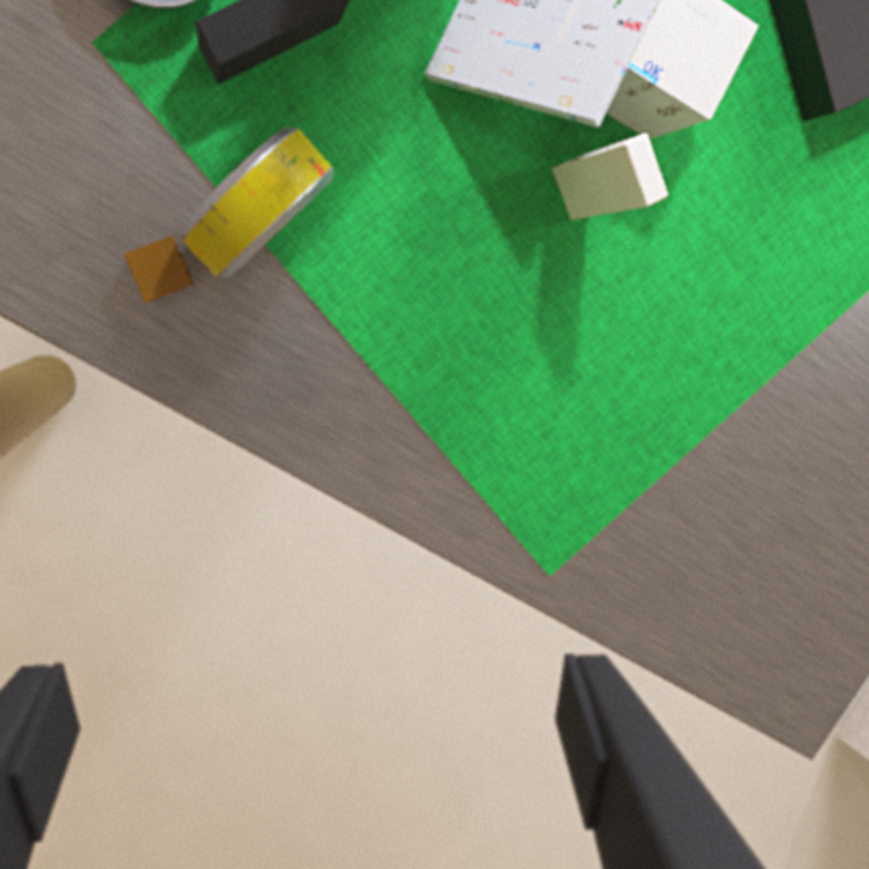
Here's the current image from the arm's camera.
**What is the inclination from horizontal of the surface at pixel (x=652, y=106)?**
Around 90 deg

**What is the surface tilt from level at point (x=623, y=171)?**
Around 89 deg

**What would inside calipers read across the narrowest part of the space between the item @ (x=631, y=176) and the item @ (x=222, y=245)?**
Around 6 in

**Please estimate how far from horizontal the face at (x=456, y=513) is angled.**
Around 0 deg

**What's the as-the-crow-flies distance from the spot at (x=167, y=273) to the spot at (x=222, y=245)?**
Around 2 in

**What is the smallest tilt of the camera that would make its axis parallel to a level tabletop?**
Around 72 deg

